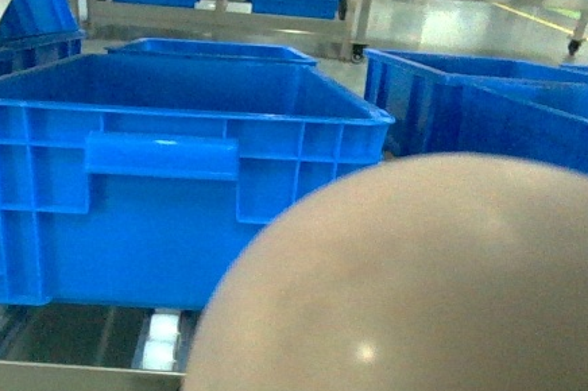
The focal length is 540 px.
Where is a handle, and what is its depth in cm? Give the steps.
Pixel: (135, 155)
Opposite edges: (87, 152), (237, 160)
Size in pixels = √((237 − 87)² + (160 − 152)²) = 150 px
Real size ≈ 10.1 cm
Distance from the camera = focal length × real size ÷ size in pixels = 540 × 10.1 ÷ 150 = 36.4 cm
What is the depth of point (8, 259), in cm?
40.3
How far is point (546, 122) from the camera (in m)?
0.513
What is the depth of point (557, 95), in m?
0.728
